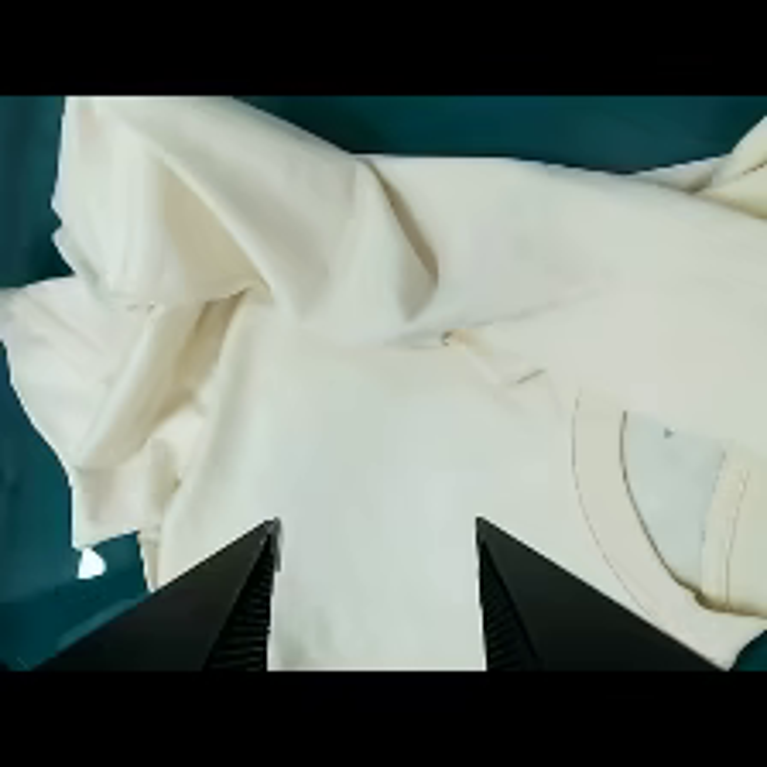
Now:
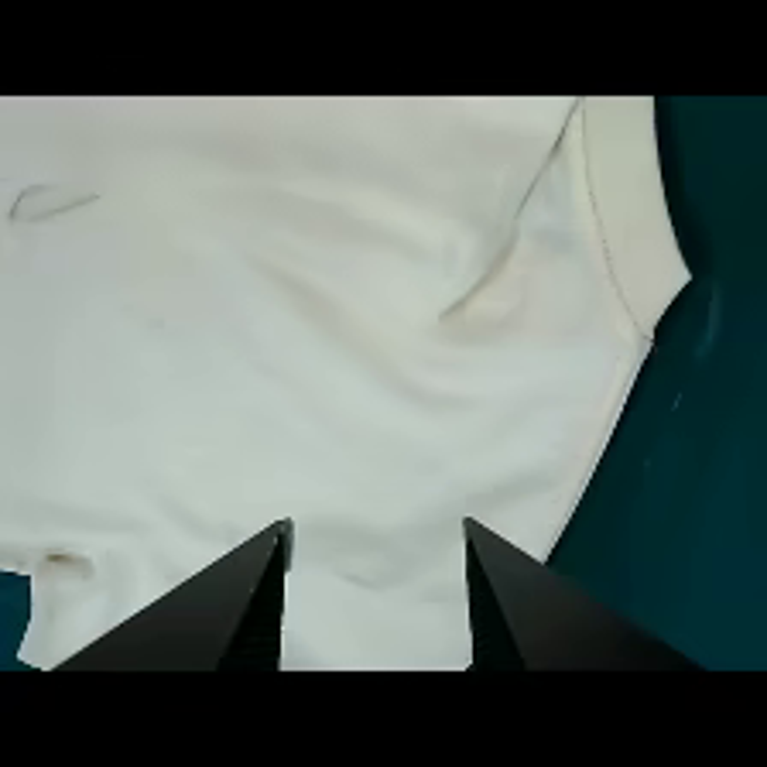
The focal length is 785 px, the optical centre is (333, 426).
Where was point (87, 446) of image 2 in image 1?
[405, 601]
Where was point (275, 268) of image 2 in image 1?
[639, 513]
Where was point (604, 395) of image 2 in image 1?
out of view
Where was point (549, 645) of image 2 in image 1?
on the gripper
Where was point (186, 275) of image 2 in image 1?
[547, 490]
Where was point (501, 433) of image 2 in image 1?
out of view
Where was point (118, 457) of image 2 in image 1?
[430, 620]
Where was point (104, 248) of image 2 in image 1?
[477, 443]
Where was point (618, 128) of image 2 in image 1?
out of view
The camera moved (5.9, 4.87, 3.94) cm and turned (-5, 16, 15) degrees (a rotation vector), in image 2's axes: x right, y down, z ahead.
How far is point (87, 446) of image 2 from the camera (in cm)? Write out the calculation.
Same point in image 1: (405, 601)
Lens distortion: small
Corrected for the turn = (405, 601) rotated by (5, -16, -15) degrees = (221, 536)
Shift in x = 221 - 87 = 134 px
Pixels from centre = 221 - 333 = -112 px
Depth = (focal length × move right - pixels from centre × move ahead) / shift = (785 × 5.9 - (-112) × 3.94) / 134 = (4631.5 - (-441.28)) / 134 = 5072.78 / 134 = 37.9 cm
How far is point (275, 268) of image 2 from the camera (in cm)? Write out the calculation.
Same point in image 1: (639, 513)
Lens distortion: small
Corrected for the turn = (639, 513) rotated by (5, -16, -15) degrees = (410, 392)
Shift in x = 410 - 275 = 135 px
Pixels from centre = 410 - 333 = 77 px
Depth = (focal length × move right - pixels from centre × move ahead) / shift = (785 × 5.9 - 77 × 3.94) / 135 = (4631.5 - 303.38) / 135 = 4328.12 / 135 = 32.1 cm
